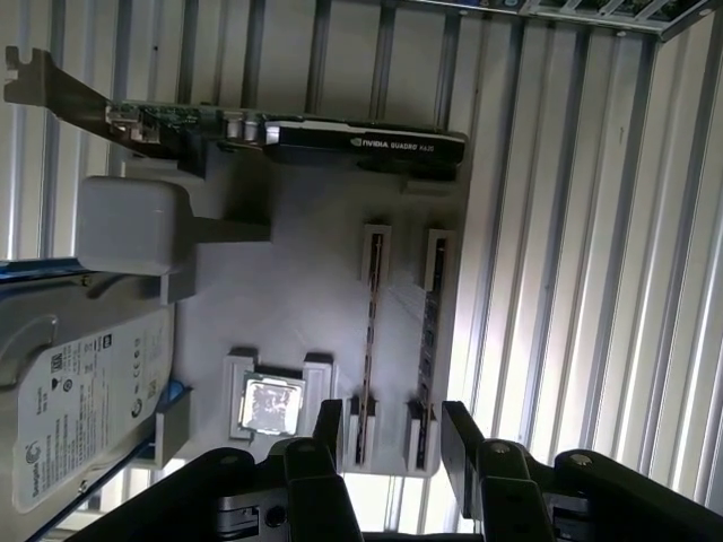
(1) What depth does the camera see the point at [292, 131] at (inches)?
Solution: 7.5 in
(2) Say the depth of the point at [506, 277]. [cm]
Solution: 27.6 cm
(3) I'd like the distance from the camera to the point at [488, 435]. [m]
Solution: 0.282 m
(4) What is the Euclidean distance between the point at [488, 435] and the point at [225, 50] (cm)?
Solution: 28.7 cm
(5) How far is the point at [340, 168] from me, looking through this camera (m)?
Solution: 0.265 m
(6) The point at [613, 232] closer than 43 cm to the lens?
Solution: yes
